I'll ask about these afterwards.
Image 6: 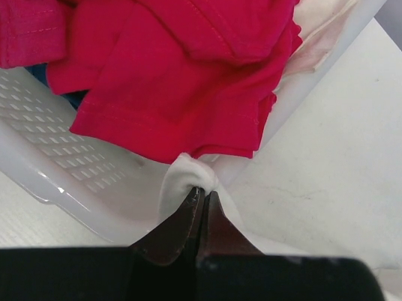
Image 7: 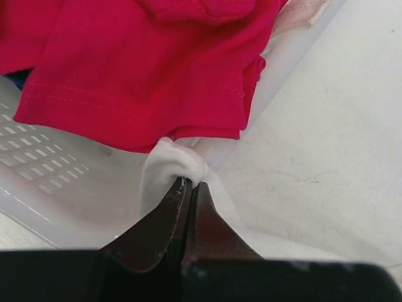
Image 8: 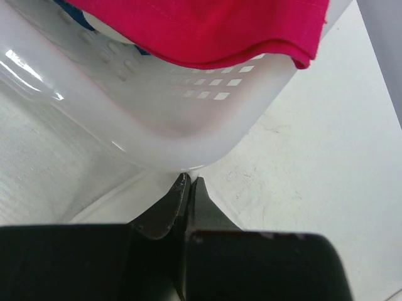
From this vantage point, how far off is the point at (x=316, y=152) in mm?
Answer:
297
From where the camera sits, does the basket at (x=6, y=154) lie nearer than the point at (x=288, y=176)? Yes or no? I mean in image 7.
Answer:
Yes
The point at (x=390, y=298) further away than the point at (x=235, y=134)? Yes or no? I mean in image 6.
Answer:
Yes
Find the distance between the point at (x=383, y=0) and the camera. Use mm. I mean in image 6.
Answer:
206
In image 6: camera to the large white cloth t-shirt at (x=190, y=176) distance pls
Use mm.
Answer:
147
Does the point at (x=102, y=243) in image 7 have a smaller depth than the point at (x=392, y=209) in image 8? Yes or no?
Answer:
Yes
